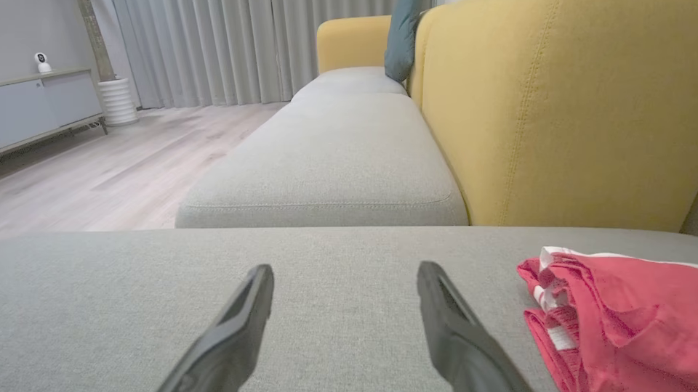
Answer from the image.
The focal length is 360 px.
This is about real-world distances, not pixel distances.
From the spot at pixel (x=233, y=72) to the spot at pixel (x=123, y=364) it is 390.6 centimetres.
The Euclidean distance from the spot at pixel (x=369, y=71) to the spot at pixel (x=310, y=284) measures 221.6 centimetres.
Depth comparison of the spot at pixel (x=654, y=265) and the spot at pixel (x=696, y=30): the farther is the spot at pixel (x=696, y=30).
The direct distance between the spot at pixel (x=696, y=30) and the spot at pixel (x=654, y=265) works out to 38.0 centimetres.
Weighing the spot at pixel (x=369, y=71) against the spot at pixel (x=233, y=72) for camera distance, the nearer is the spot at pixel (x=369, y=71).
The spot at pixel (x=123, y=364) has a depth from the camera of 26.1 centimetres.
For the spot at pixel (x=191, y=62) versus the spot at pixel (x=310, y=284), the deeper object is the spot at pixel (x=191, y=62).
